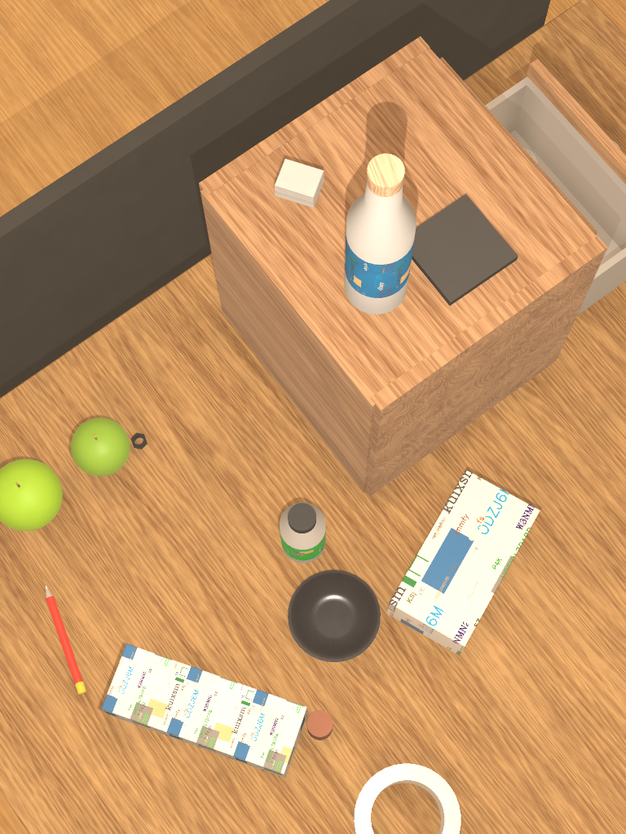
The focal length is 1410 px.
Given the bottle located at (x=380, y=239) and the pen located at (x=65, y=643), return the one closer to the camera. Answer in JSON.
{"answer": "bottle"}
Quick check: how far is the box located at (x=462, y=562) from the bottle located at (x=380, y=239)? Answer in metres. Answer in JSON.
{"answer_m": 0.46}
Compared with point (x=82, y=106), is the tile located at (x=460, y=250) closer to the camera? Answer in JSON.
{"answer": true}
